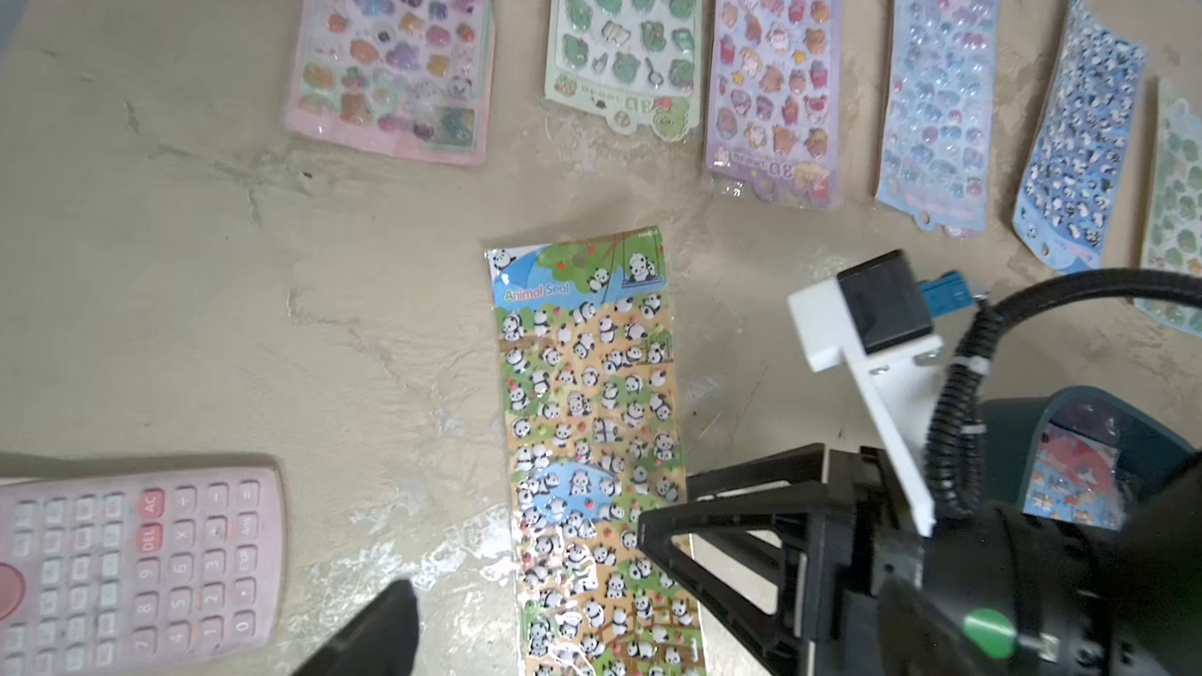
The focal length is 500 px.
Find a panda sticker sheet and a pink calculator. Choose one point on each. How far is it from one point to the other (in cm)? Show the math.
Panda sticker sheet: at (598, 470), depth ~ 27.6 cm
Pink calculator: at (116, 578), depth ~ 20.6 cm
Gap across the image ~ 19.3 cm
Depth gap = 27.6 - 20.6 = 7.0 cm
Straight-line distance = sqrt(gap across the image**2 + depth gap**2) = sqrt(19.3**2 + 7.0**2) = 20.5 cm
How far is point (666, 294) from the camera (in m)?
0.298
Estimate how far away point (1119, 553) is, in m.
0.152
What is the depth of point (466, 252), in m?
0.269
